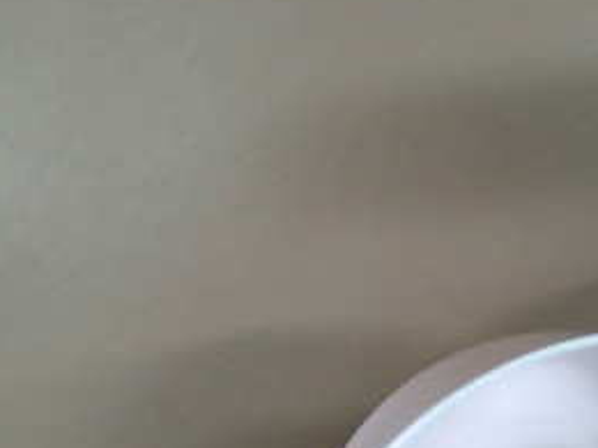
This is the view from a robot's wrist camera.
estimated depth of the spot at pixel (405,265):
9.4 in
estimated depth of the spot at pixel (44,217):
9.5 in
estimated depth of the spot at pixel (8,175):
9.5 in
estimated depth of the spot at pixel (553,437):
8.2 in
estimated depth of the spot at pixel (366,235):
9.4 in
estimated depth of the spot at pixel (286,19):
9.3 in
